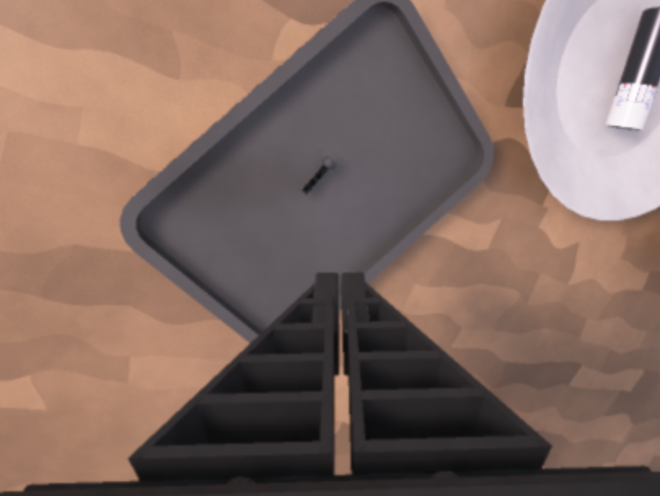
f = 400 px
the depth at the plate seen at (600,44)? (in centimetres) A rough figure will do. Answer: 24 cm
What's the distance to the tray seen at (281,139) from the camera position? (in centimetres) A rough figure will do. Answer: 21 cm
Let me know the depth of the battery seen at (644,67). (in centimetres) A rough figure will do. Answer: 23 cm
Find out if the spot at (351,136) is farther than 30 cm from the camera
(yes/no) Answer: No
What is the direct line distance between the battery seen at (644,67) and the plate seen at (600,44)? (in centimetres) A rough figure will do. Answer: 3 cm
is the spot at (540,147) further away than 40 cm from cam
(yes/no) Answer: No
